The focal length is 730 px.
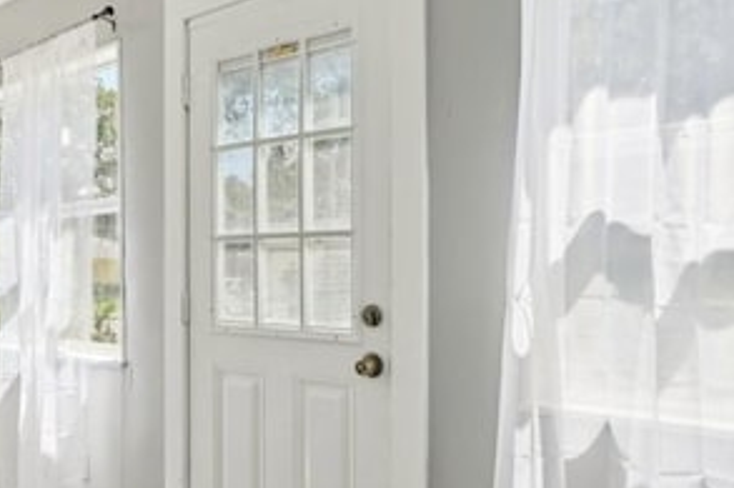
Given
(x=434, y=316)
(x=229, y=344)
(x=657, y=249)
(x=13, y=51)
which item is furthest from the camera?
(x=13, y=51)

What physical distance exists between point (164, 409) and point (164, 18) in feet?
4.93

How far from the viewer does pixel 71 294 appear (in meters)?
3.03

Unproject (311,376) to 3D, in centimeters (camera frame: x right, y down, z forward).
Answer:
(-19, 43, 234)

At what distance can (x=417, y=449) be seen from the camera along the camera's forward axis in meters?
2.09

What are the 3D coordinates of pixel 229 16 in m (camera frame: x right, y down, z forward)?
(-0.50, -0.80, 2.54)

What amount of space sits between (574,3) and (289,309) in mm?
1223

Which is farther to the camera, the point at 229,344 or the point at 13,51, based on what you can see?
the point at 13,51

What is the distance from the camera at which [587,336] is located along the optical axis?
176cm

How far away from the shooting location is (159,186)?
9.03 ft

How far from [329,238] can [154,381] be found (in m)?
1.00

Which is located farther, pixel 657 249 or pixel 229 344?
pixel 229 344

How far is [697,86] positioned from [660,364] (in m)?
0.59

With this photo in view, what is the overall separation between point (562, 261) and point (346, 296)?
0.72 meters

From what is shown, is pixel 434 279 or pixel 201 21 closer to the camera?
pixel 434 279

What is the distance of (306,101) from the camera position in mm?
2359

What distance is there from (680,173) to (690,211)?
0.27 feet

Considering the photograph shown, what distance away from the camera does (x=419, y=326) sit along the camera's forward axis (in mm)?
2094

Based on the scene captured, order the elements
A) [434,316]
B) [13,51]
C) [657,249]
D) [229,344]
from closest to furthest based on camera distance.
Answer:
1. [657,249]
2. [434,316]
3. [229,344]
4. [13,51]

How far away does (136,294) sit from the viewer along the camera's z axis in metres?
2.81

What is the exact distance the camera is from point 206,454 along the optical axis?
2.58 meters

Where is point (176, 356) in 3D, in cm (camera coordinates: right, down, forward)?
(-73, 43, 264)

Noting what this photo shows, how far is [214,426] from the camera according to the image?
257cm
